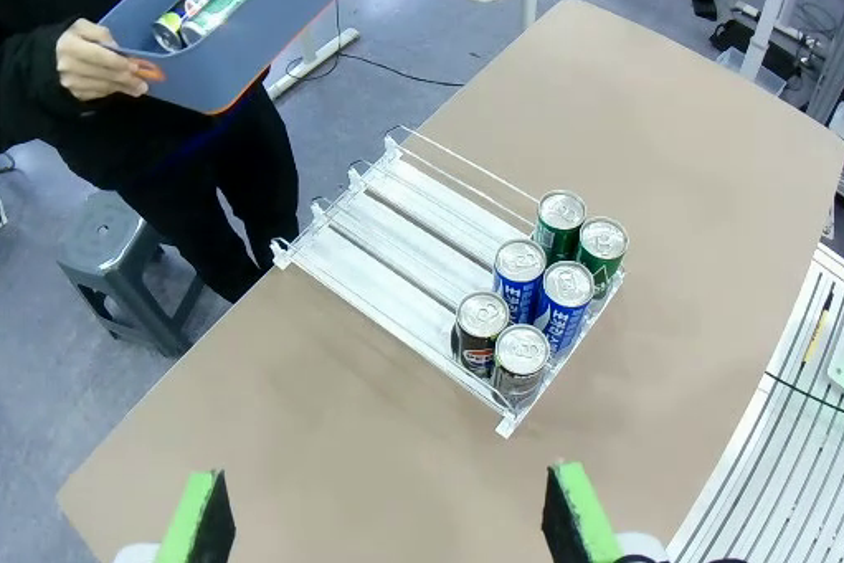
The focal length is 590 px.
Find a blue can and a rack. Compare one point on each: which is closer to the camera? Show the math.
Blue can: at (521, 260), depth ≈ 58.1 cm
Rack: at (410, 238), depth ≈ 76.9 cm
Depths: 58.1 < 76.9
Closer: blue can
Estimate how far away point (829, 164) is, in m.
0.77
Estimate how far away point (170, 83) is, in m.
0.59
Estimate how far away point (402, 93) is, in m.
2.20
